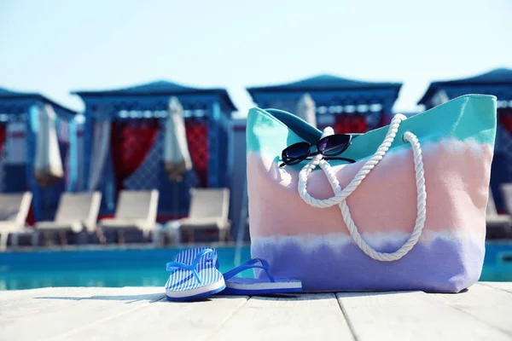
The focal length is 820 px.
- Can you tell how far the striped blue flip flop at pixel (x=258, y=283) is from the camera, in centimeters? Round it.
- Roughly 156 cm from the viewpoint.
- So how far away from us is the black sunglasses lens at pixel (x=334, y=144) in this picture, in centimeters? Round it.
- It's about 164 cm away.
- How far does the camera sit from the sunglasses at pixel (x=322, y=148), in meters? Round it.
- The camera is 1.64 m from the sunglasses at pixel (x=322, y=148).
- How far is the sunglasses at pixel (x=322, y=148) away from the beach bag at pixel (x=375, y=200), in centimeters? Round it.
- About 16 cm, straight-line.
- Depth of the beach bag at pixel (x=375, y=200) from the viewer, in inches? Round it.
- Close to 61 in.
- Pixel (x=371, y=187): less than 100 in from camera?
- yes
